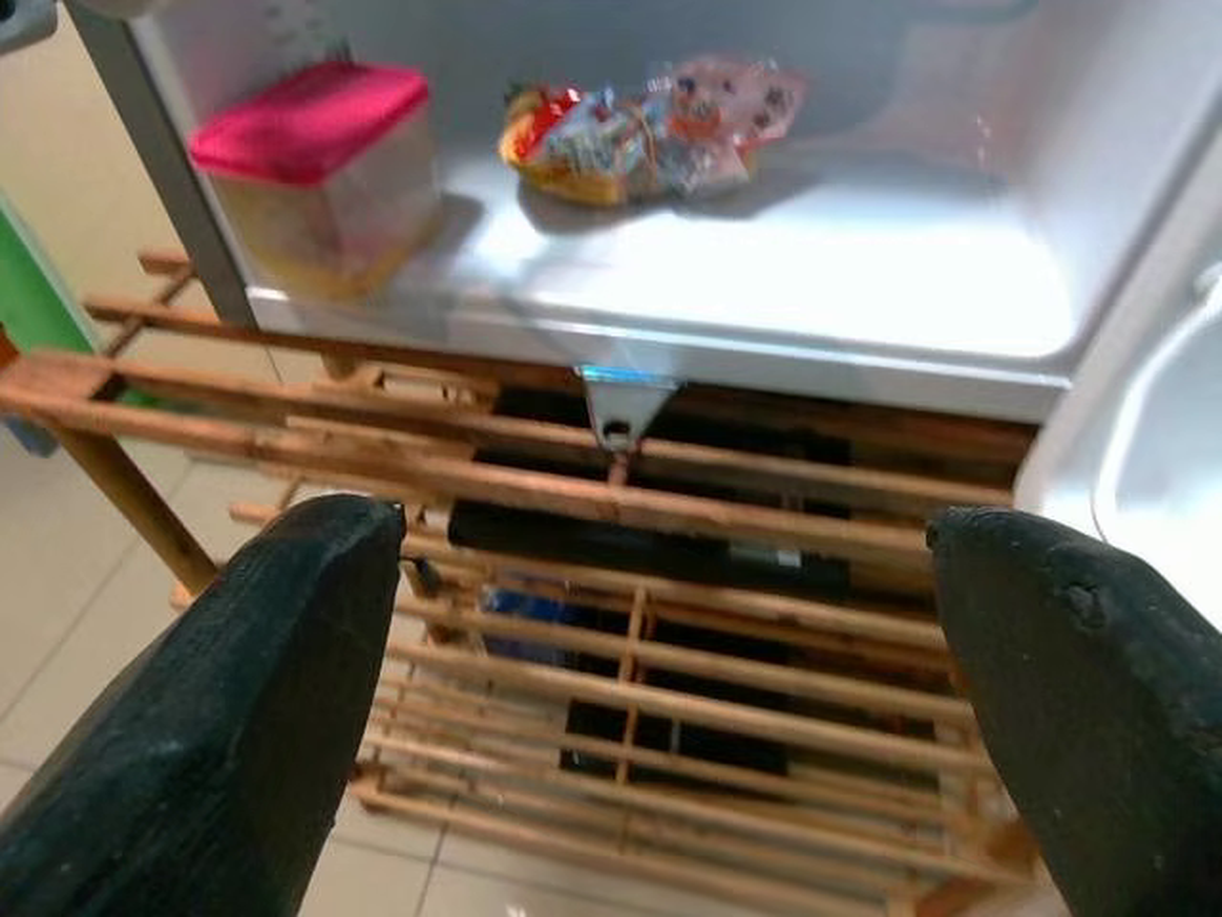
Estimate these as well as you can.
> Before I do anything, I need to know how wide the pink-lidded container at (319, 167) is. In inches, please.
3.6 in
